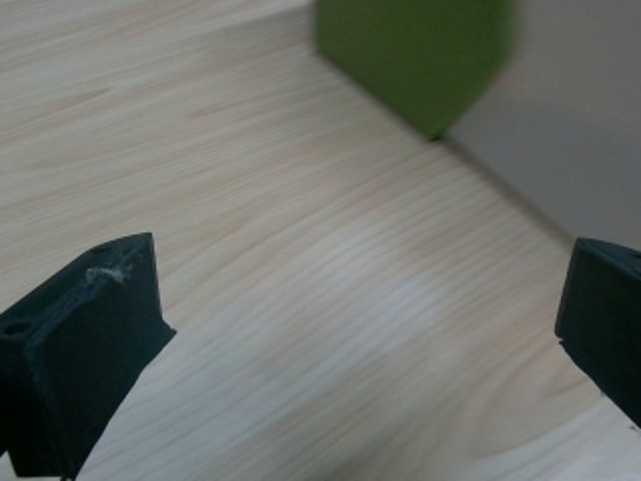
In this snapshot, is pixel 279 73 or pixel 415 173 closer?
pixel 415 173

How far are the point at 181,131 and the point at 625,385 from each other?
239 mm

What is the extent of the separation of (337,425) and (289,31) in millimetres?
277

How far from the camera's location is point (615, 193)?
0.563ft

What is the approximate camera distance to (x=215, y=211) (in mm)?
215

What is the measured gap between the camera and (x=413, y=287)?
0.189 metres

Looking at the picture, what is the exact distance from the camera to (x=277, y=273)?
7.61 inches

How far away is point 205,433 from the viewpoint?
15.3 cm

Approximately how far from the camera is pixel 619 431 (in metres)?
0.153

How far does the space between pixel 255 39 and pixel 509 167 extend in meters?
0.203

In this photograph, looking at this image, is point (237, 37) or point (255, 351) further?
point (237, 37)

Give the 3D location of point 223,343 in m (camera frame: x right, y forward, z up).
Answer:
(-0.039, 0.174, -0.041)

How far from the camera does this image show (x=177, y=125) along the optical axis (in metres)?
0.254

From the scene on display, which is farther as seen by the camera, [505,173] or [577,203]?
[505,173]

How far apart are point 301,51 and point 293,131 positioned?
0.086 m

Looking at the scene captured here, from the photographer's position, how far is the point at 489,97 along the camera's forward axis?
20.0cm

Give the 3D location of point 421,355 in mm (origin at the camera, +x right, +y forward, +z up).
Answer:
(39, 170, -45)

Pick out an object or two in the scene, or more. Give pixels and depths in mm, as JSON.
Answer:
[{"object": "white tray", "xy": [615, 129], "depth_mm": 159}]
